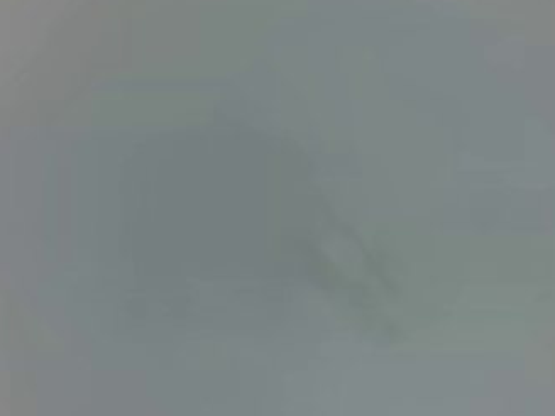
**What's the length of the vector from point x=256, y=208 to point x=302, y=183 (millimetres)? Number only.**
25

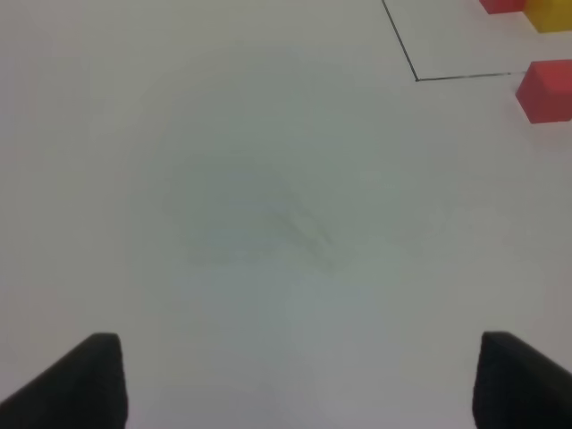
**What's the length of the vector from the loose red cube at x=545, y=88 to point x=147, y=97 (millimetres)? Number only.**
359

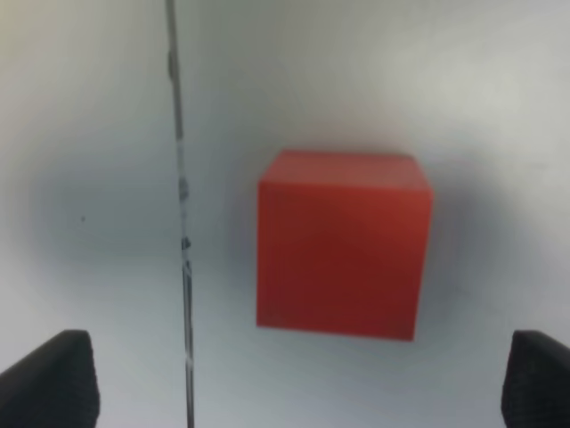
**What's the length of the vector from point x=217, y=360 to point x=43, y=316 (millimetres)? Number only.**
63

